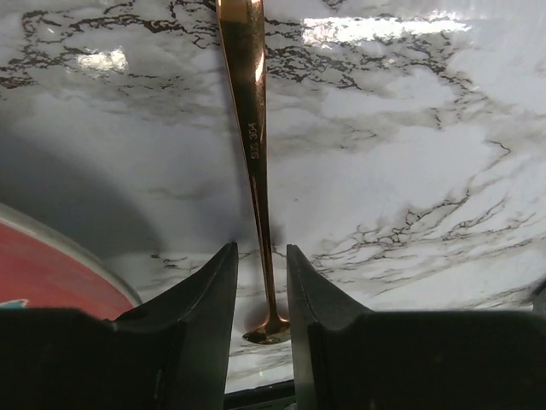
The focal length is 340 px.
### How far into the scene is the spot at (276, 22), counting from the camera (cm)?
8.7

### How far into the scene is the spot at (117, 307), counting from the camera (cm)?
13.0

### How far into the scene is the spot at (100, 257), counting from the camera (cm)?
14.0

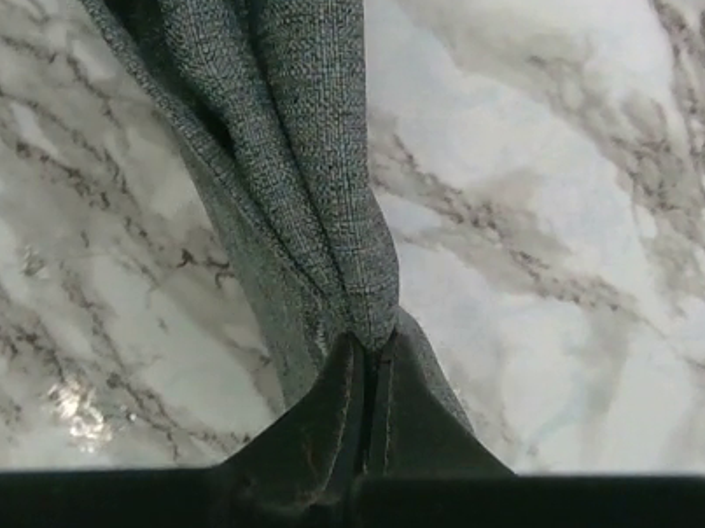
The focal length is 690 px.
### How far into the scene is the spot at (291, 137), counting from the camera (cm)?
13.8

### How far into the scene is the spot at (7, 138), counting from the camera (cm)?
20.3

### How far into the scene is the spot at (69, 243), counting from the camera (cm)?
20.9

